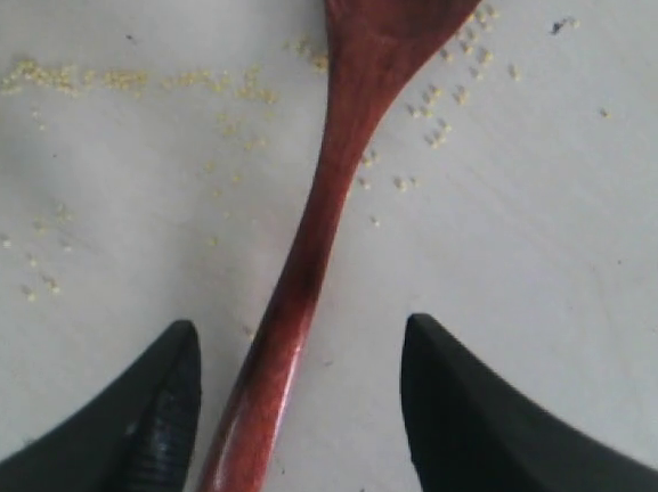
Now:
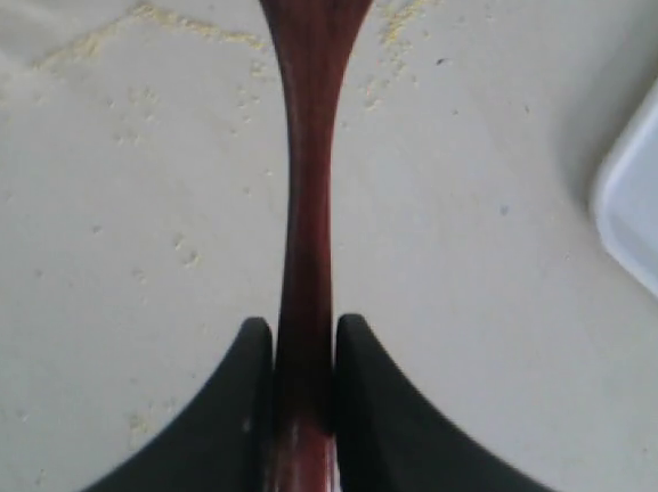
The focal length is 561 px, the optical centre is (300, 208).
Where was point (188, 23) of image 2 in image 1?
[98, 75]
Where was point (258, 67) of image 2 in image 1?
[225, 118]
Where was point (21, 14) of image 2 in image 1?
out of view
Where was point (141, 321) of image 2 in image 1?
out of view
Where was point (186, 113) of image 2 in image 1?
[128, 223]
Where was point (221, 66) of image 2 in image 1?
[168, 133]
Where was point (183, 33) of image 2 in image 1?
[92, 95]
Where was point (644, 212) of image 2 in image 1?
out of view
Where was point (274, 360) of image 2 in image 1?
on the gripper
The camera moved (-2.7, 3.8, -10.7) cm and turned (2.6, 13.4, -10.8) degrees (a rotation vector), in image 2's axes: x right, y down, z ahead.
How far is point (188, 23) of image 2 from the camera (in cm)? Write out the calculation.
Match in image 1: (98, 75)
Lens distortion: small
With the camera's turn undone = (98, 75) rotated by (-2.6, -13.4, 10.8) degrees = (-32, 36)
Disparity in x = -32 − 188 = -220 px
Pixels from centre = -32 − 300 = -332 px
Depth = (focal length × move right − pixels from centre × move ahead) ÷ disparity = (561 × (-2.7) − (-332) × (-10.7)) ÷ (-220) = (-1514.7 − 3552.4) ÷ (-220) = -5067.1 ÷ (-220) = 23.0 cm
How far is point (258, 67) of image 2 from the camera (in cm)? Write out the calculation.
Match in image 1: (225, 118)
Lens distortion: small
With the camera's turn undone = (225, 118) rotated by (-2.6, -13.4, 10.8) degrees = (104, 114)
Disparity in x = 104 − 258 = -154 px
Pixels from centre = 104 − 300 = -196 px
Depth = (focal length × move right − pixels from centre × move ahead) ÷ disparity = (561 × (-2.7) − (-196) × (-10.7)) ÷ (-154) = (-1514.7 − 2097.2) ÷ (-154) = -3611.9 ÷ (-154) = 23.5 cm
